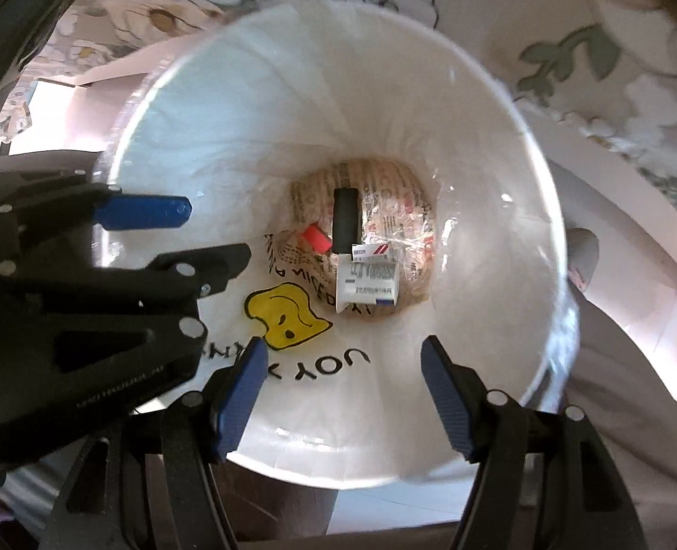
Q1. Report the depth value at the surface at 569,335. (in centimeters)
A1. The camera is 8.1 centimeters from the surface at 569,335.

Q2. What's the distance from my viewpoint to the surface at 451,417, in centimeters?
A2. Roughly 8.0 centimeters.

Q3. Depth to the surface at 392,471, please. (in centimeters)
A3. Somewhere near 12.2 centimeters.

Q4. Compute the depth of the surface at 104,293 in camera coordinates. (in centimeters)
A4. That's 5.9 centimeters.

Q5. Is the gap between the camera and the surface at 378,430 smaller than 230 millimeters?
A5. yep

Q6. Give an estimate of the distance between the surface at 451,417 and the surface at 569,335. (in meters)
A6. I get 0.056 meters.

